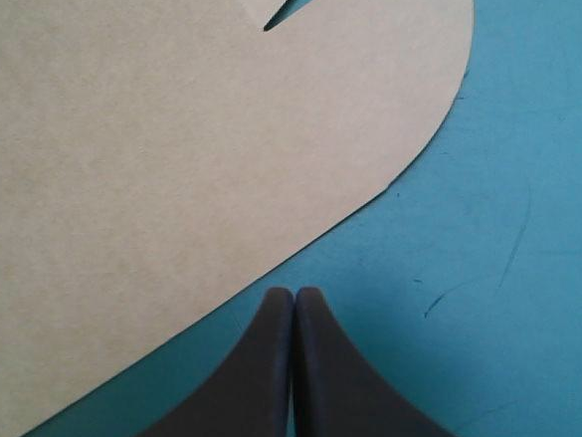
Prompt: Now determine: the spot at (318, 367) or the notch near (284, 8), which is farther from the camera? Use a full sentence.
Response: Seen from the camera, of the spot at (318, 367) and the notch near (284, 8) the further one is the notch near (284, 8).

Prompt: How far into the scene is the spot at (432, 361), counting from the camera? Use a full sentence.
Response: In camera coordinates, the spot at (432, 361) has a depth of 21 centimetres.

Prompt: What is the depth value of the spot at (315, 181)? Use a full sentence.
Response: The spot at (315, 181) appears at a camera distance of 23 centimetres.

Prompt: How far is it from the notch near (284, 8) over to the spot at (318, 367)? Use a full sentence.
Response: The notch near (284, 8) and the spot at (318, 367) sit about 21 centimetres from each other.

Prompt: what is distance of the spot at (264, 370) to the camera
Use a full sentence.
Response: Looking through the camera, the spot at (264, 370) is about 8 centimetres away.

